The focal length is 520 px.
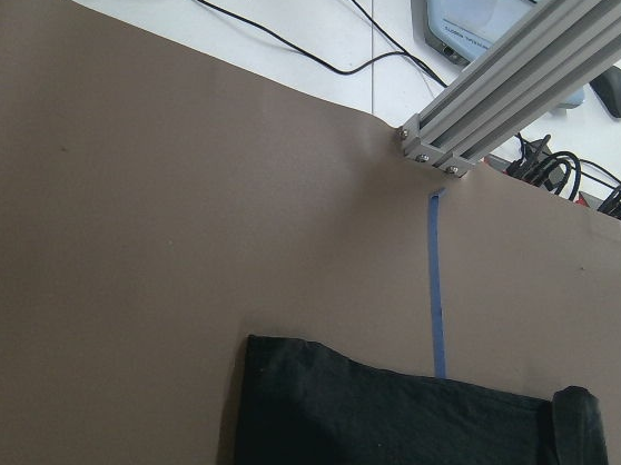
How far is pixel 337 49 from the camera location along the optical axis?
0.635 m

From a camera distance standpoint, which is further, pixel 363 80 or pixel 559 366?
pixel 363 80

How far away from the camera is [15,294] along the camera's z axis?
27.0cm

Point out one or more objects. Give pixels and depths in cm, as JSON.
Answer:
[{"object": "aluminium post", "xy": [516, 90], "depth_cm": 36.5}]

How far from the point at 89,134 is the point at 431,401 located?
28.5 centimetres

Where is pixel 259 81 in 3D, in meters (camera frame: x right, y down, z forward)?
(-0.040, -0.118, 0.408)

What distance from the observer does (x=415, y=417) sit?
13.59 inches

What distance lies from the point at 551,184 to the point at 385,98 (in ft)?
0.843

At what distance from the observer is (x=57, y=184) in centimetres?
30.3

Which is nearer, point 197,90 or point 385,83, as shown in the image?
point 197,90

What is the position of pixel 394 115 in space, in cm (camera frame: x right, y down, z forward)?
(10.3, -14.4, 63.4)

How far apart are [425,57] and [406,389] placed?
0.513 m

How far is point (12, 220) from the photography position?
11.16 inches

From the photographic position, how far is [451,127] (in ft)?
1.354

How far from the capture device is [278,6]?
618mm

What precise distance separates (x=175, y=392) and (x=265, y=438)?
0.057 m

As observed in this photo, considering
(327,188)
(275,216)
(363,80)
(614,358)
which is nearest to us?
(275,216)

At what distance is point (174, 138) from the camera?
0.351m
